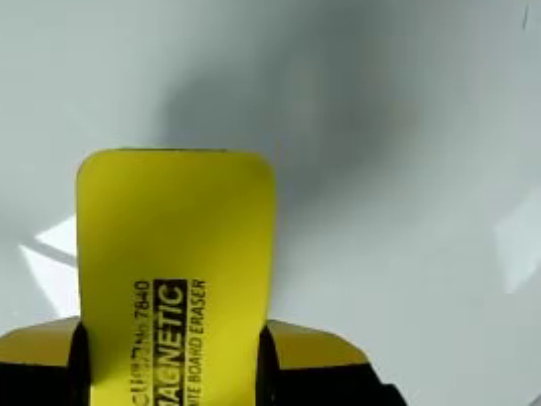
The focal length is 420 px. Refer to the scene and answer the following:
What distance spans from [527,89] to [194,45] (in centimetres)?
18.3

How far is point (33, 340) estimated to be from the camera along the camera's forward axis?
81 millimetres

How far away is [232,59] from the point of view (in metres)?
0.168

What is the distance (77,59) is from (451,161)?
0.591ft

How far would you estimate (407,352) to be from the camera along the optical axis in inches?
8.45

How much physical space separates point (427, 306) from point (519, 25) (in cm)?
15.9

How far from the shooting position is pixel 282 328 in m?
0.105

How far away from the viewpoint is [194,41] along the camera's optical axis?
164mm

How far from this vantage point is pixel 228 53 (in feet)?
0.549

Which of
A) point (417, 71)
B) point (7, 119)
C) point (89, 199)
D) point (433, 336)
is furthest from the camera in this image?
point (433, 336)

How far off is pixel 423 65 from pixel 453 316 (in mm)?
133

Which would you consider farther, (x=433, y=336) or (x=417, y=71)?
(x=433, y=336)

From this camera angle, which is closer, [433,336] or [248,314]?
[248,314]

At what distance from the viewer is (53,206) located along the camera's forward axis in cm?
16.5

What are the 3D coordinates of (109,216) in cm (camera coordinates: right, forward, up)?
(-3.6, 9.2, -0.4)

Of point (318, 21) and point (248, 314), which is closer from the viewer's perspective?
point (248, 314)

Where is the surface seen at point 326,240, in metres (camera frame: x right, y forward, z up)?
(0.026, 0.191, -0.017)

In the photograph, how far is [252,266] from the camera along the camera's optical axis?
0.102 m

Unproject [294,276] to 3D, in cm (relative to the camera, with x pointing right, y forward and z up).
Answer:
(1.2, 19.2, -3.3)

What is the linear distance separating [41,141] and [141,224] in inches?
3.84

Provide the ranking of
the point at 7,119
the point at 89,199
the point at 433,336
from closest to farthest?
1. the point at 89,199
2. the point at 7,119
3. the point at 433,336

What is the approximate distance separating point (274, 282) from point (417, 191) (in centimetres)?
7.9

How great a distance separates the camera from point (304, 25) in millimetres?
171
